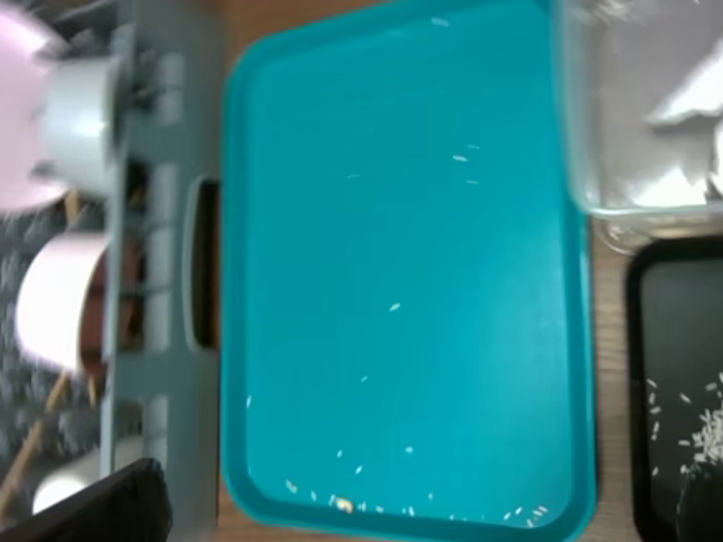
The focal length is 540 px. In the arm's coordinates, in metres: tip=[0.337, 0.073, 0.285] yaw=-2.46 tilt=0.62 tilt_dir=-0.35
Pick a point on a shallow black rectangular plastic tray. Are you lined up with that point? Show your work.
Shallow black rectangular plastic tray: at (687, 295)
Spot straight below the gripper: (568, 382)
Error right in the picture ≈ 0.076 m
Error up in the picture ≈ 0.057 m
Picture right, in the arm's axes = (cos(yaw), sin(yaw)) = (cos(-2.46), sin(-2.46)) = (-0.777, -0.630)
Picture up, in the arm's axes = (-sin(yaw), cos(yaw)) = (0.630, -0.777)
Move = error right × picture right + error up × picture up = 0.076 × (-0.777, -0.630) + 0.057 × (0.630, -0.777) = (-0.023, -0.092) m
New position = tip + move = (0.337, 0.073) + (-0.023, -0.092) = (0.314, -0.019) m
Length of the move = √((-0.023)² + (-0.092)²) = 0.095 m
Lined up (within 0.02 m)? 0.095 ≥ 0.02, so no
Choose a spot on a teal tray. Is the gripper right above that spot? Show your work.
Teal tray: at (410, 389)
Spot straight below the gripper: (568, 382)
Error right in the picture ≈ -0.116 m
Error up in the picture ≈ -0.009 m
Picture right, in the arm's axes = (cos(yaw), sin(yaw)) = (cos(-2.46), sin(-2.46)) = (-0.777, -0.630)
Picture up, in the arm's axes = (-sin(yaw), cos(yaw)) = (0.630, -0.777)
Move = error right × picture right + error up × picture up = -0.116 × (-0.777, -0.630) + (-0.009) × (0.630, -0.777) = (0.084, 0.080) m
New position = tip + move = (0.337, 0.073) + (0.084, 0.080) = (0.421, 0.153) m
Length of the move = √(0.084² + 0.080²) = 0.116 m
Lined up (within 0.02 m)? 0.116 ≥ 0.02, so no
